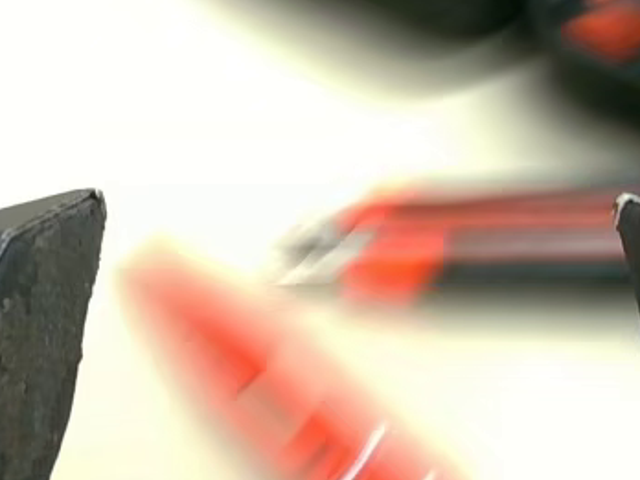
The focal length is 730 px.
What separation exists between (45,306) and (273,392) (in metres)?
0.116

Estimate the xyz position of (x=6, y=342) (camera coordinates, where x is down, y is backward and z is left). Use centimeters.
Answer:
(1.0, -6.7, 2.9)

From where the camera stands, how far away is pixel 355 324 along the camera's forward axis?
0.203 metres

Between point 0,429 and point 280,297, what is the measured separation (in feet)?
0.485

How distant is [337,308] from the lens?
0.208 metres

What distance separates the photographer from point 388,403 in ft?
0.602

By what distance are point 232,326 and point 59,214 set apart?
0.123 meters

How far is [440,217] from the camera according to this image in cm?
21.0

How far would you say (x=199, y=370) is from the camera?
0.640 feet

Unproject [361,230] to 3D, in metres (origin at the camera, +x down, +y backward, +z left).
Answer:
(-0.003, -0.215, -0.012)

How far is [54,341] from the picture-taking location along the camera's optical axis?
79mm

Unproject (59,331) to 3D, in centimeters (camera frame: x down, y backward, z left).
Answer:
(1.0, -8.1, 2.9)

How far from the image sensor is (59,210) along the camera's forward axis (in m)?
0.082

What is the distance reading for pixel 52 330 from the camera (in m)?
0.078

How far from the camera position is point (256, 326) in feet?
0.665

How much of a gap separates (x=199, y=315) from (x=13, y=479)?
0.140 m
